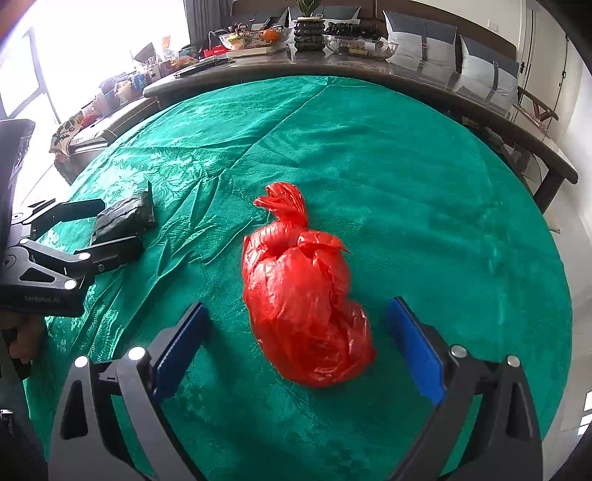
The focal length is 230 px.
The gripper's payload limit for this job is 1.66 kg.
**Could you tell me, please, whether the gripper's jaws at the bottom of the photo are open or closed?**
Open

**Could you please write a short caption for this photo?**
Gripper facing a bag on a green surface

**From where this photo was taken, how far away is the surface at (351, 224)?**
0.143 m.

**0.4 m — is the surface at (127, 172) closer than that to the camera? (Y/N)**
Y.

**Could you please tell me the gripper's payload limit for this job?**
1.66 kg

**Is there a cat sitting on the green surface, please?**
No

**what depth is the knotted red plastic bag at (303, 296) at**
0.081 m.

